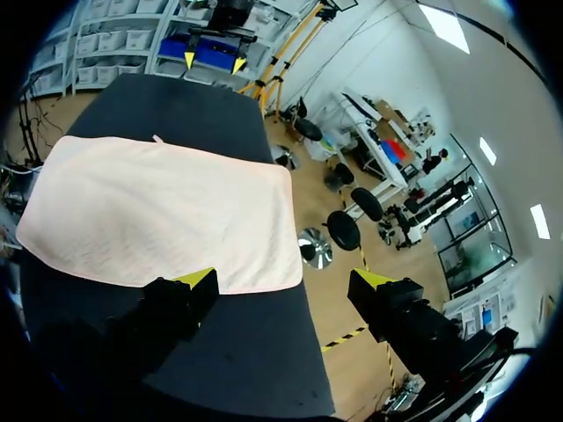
Operator: Say how much deeper point <417, 249> sits than point <181, 280>.
Robot: 96.0 inches
Operator: Say how much deeper point <358, 122> sits than the towel located at <159, 212>.
Robot: 51.4 inches
Operator: Say how much deeper point <194, 347> sits than point <364, 277>.
Robot: 5.1 inches
Operator: Say how much deeper point <414, 211> sits than point <265, 74>.
Robot: 23.8 inches
Operator: Straight-line distance, the towel located at <159, 212> to point <358, 122>?
Robot: 72.8 inches
Operator: Tell me the distance between point <181, 280> and point <417, 249>.
Robot: 134.1 inches
Operator: Say how far point <414, 211> is from point <265, 74>.
Robot: 89.0 inches
